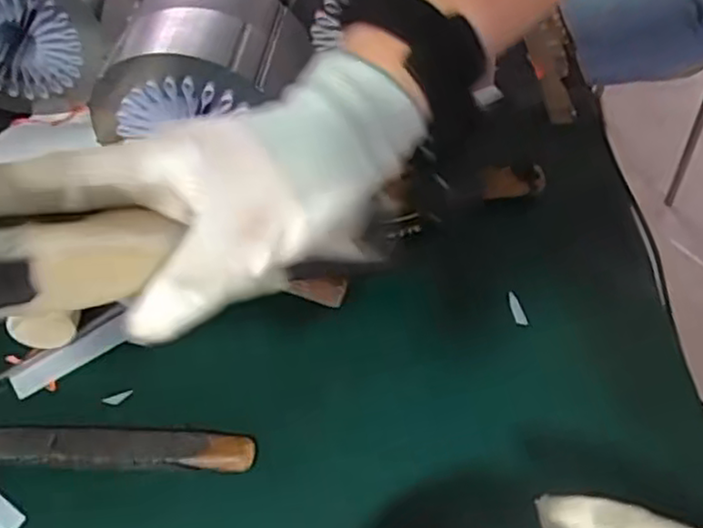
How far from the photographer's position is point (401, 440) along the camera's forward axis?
49.8cm

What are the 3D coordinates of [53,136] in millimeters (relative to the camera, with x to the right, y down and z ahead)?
(-270, -116, 637)

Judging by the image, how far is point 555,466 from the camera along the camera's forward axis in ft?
1.612

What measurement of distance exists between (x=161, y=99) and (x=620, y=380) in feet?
1.323

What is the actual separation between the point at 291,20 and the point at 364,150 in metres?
0.323

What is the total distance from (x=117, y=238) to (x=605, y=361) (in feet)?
1.382

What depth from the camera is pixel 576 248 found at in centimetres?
62.9

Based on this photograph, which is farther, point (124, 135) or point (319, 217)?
point (124, 135)

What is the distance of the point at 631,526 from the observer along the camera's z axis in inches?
10.33

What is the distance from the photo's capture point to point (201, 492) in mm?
458

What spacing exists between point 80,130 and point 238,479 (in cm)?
37.7

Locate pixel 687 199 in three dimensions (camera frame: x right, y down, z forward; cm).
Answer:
(82.3, -15.7, 174.7)

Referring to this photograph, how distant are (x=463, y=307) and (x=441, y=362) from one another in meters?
0.052

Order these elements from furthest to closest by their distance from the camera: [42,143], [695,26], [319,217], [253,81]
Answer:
[695,26], [42,143], [253,81], [319,217]

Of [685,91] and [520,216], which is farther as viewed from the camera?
[685,91]

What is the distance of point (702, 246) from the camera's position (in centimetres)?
168.8

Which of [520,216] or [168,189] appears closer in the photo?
[168,189]

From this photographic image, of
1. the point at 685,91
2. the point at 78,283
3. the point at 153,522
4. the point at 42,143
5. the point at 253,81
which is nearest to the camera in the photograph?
the point at 78,283

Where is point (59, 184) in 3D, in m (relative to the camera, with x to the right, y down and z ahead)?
(-0.096, -0.026, 0.231)

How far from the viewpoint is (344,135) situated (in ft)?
0.910

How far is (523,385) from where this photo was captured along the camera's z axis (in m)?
0.534

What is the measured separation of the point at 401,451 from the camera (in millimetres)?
493

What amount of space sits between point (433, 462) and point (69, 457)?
9.60 inches
